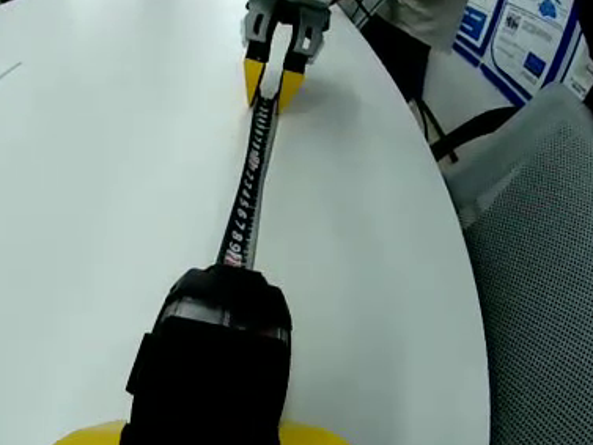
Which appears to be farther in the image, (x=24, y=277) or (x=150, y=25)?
(x=150, y=25)

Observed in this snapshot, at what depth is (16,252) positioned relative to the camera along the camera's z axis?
15.2 centimetres

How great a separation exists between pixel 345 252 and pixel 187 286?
0.144m

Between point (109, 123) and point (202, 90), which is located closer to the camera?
point (109, 123)

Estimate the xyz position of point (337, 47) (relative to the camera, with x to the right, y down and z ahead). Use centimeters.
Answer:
(9.3, -32.5, 56.4)

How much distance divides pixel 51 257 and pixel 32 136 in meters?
0.149

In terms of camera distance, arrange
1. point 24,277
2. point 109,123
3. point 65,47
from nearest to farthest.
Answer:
1. point 24,277
2. point 109,123
3. point 65,47

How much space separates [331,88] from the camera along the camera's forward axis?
0.405 metres

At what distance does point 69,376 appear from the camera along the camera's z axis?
0.398 ft

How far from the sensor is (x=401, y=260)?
23.6cm

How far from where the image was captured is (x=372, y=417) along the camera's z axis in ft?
0.510

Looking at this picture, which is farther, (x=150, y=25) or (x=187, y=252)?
(x=150, y=25)

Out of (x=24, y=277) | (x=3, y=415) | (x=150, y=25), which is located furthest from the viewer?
(x=150, y=25)

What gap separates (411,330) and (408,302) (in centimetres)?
2.1

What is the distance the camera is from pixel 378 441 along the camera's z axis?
147 millimetres

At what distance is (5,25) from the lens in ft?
1.483

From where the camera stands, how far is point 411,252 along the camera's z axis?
0.245 m

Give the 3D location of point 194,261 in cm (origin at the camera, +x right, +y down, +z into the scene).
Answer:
(-5.9, 2.3, 18.7)

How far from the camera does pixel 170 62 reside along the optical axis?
0.362 meters

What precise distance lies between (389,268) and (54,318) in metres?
0.214

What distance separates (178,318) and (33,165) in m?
0.218

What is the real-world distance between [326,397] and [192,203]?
14.7cm

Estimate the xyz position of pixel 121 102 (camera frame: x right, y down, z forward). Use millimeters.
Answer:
(-163, -123, 280)
